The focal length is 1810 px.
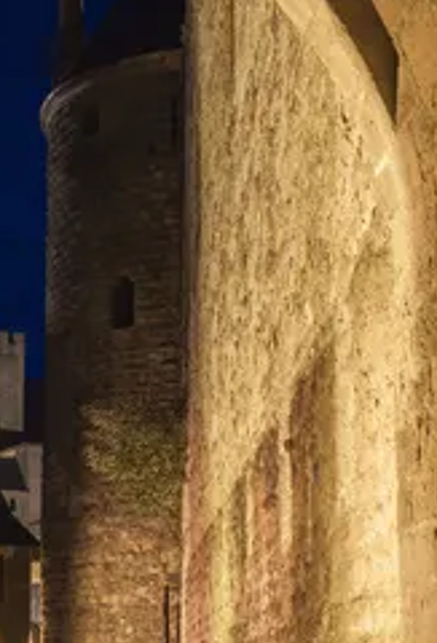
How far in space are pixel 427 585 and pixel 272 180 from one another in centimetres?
543

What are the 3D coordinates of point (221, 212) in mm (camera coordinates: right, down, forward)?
(23, -876, 14659)

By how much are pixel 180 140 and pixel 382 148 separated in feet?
52.8

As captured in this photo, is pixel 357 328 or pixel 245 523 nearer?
pixel 357 328

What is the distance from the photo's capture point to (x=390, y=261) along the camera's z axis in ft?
22.7

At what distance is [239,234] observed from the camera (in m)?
13.0

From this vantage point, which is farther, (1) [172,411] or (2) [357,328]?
(1) [172,411]

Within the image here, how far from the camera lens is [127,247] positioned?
22.5 m

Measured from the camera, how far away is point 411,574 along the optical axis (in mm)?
5953

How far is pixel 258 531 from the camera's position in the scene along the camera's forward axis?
38.7ft

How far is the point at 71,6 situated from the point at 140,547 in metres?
8.70

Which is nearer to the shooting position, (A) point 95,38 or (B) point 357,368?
(B) point 357,368

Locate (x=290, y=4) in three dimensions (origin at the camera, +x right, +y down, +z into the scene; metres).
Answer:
(0.29, -1.24, 7.06)

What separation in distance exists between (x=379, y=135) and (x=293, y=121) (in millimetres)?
3244

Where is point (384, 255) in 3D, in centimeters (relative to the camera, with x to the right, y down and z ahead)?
(63, -25, 698)

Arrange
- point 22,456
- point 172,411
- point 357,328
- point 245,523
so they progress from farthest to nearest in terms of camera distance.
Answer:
point 22,456, point 172,411, point 245,523, point 357,328

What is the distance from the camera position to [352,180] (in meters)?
7.67

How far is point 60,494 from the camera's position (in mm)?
22930

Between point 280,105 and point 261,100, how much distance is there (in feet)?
3.57

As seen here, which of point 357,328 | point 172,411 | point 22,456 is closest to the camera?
point 357,328

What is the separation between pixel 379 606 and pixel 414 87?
2.29m

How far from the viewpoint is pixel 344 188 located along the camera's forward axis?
7934 millimetres

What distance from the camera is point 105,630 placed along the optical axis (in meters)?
22.3
